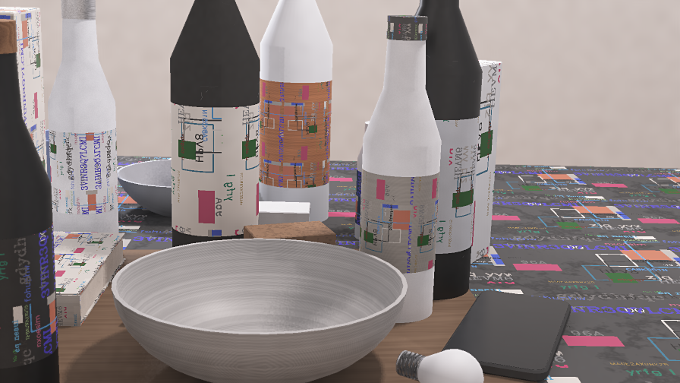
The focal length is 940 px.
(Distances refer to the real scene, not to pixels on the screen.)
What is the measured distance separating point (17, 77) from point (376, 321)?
0.827 ft

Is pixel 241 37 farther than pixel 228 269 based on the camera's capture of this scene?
Yes

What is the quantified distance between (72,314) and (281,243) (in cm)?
16.4

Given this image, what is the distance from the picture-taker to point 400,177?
700mm

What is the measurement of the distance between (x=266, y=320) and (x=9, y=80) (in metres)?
0.276

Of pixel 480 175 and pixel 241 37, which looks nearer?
pixel 241 37

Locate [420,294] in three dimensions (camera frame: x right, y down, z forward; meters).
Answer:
(0.062, 0.079, 0.727)

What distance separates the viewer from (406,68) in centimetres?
69.7

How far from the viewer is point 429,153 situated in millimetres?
703

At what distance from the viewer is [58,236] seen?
2.753ft

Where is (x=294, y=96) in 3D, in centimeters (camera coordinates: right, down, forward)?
(-4.6, -9.7, 96.4)

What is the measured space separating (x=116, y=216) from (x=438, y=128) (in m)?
0.328

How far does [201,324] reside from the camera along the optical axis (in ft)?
2.250

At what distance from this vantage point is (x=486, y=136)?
865 millimetres

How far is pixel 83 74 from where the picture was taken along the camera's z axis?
2.756 feet

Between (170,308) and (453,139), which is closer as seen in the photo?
(170,308)

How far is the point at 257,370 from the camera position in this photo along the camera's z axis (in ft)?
1.827

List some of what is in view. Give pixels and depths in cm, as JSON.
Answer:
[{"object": "bowl", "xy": [259, 303], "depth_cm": 71.5}, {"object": "bottle", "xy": [82, 130], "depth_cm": 84.1}, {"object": "bulb", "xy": [440, 367], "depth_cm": 57.4}, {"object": "phone", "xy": [512, 333], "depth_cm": 68.9}]
